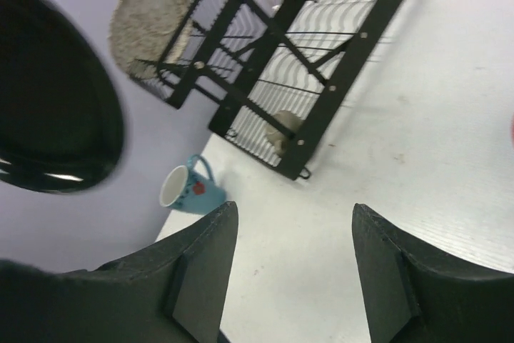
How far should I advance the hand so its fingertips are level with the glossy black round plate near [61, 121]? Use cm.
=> 7 cm
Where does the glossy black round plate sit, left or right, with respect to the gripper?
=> left
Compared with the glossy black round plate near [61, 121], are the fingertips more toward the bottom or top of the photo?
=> bottom
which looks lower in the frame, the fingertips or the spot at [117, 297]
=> the spot at [117, 297]
